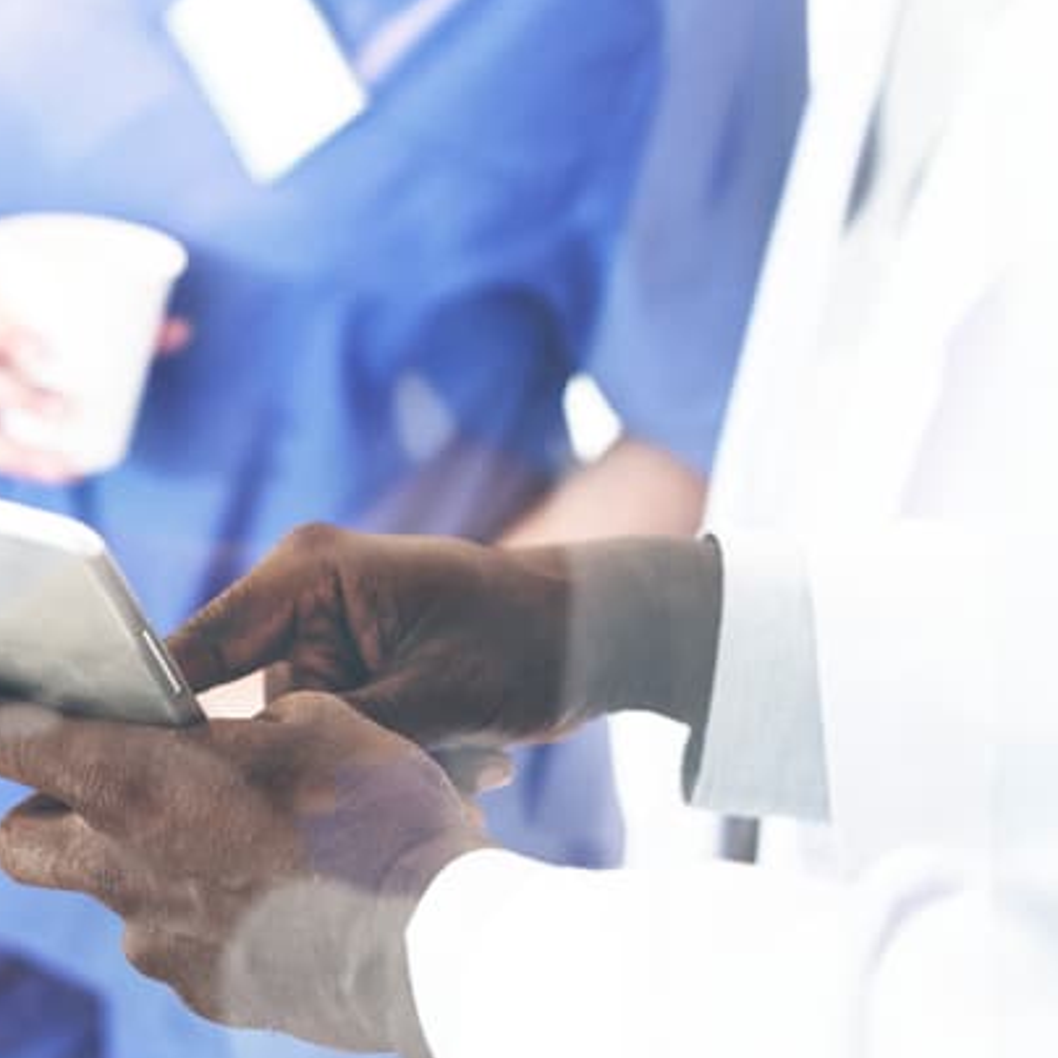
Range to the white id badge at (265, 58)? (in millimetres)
823 mm.
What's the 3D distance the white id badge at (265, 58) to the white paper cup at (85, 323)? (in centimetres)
11.0 cm.
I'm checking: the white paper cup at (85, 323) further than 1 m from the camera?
No.
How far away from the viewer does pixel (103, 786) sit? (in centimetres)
75.9 cm.
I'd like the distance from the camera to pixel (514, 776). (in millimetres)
844 mm.
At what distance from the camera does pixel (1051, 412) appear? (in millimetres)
709 mm.
